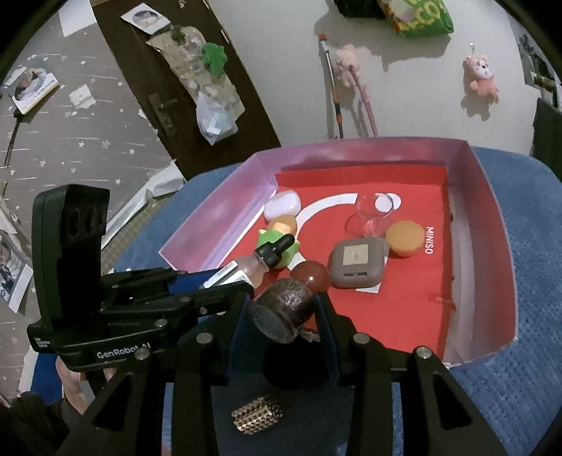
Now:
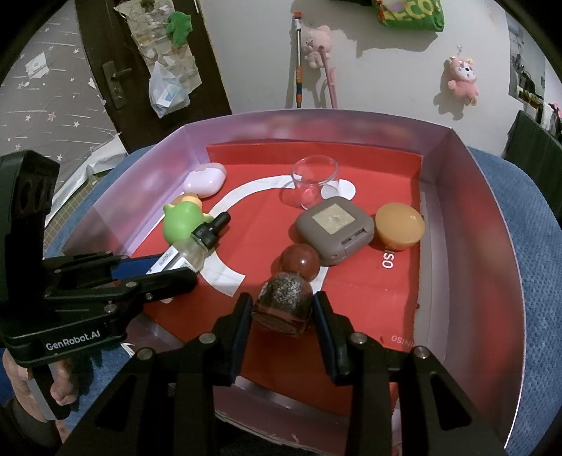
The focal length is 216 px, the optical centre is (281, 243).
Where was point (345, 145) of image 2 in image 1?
[388, 166]
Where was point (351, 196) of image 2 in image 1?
[398, 207]
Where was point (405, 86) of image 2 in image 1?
[433, 94]
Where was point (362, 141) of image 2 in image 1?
[401, 162]
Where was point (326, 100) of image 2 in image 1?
[364, 117]
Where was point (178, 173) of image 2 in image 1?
[251, 198]
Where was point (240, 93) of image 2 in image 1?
[282, 117]
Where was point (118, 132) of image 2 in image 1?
[173, 159]
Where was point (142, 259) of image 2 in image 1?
moved
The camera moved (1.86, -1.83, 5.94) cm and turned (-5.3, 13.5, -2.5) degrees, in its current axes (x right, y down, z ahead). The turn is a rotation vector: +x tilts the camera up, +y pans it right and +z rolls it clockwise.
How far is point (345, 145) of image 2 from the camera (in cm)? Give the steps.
In image 1: (388, 166)
Lens distortion: too large to triangulate
Depth by eye: about 18.5 cm
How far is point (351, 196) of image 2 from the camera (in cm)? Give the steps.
In image 1: (398, 207)
Lens distortion: too large to triangulate
Depth by eye: about 18.1 cm
